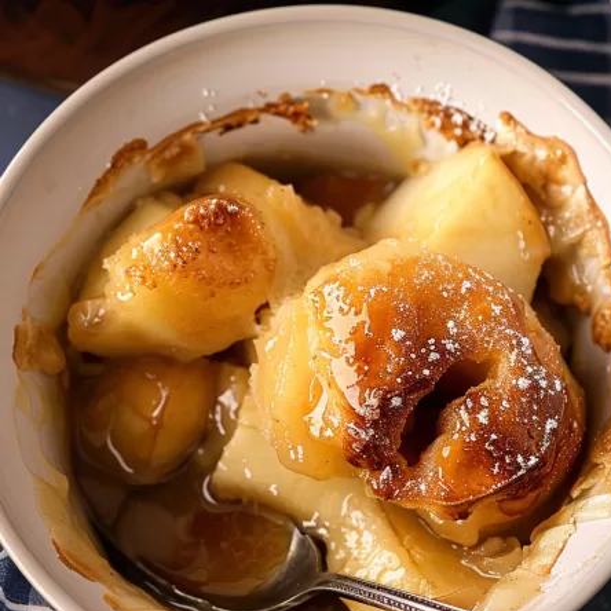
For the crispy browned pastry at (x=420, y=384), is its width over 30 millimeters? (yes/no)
Yes.
